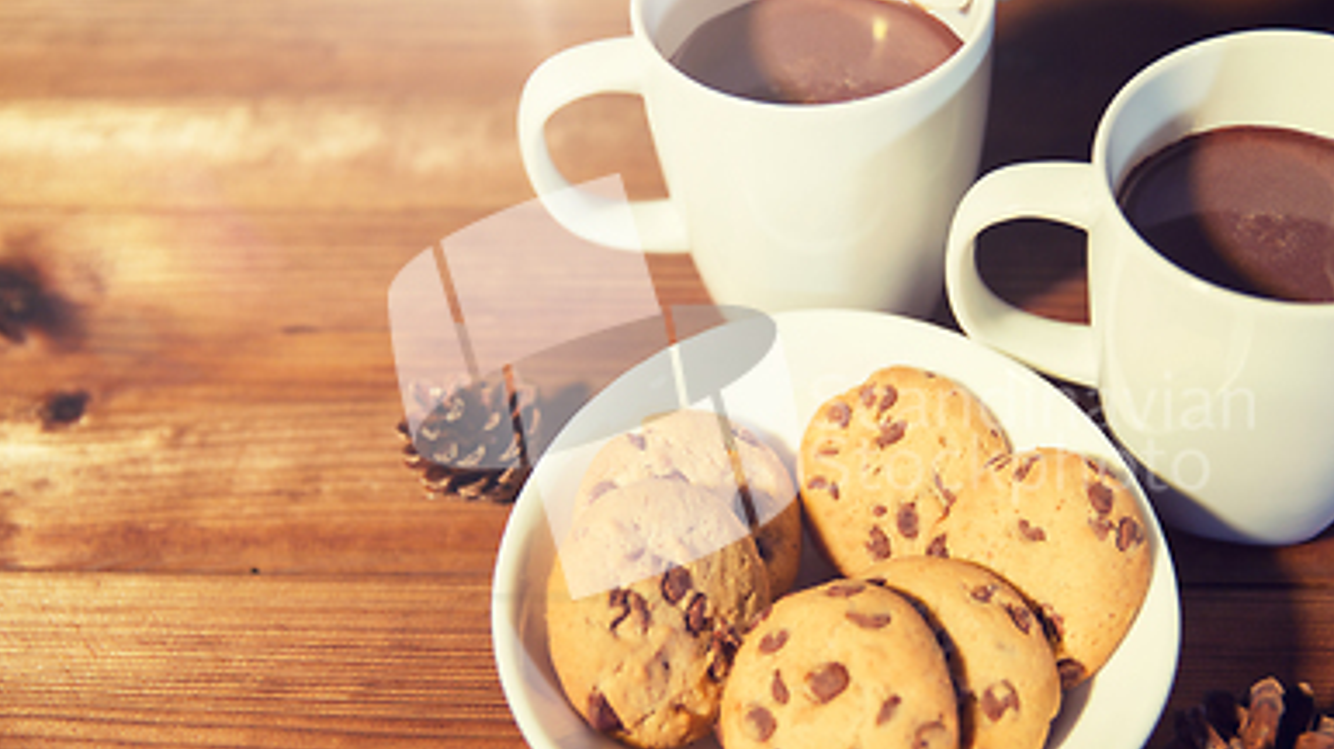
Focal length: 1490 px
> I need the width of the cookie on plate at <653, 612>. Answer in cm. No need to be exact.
about 6 centimeters
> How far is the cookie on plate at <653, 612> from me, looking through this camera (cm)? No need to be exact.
about 32 centimeters
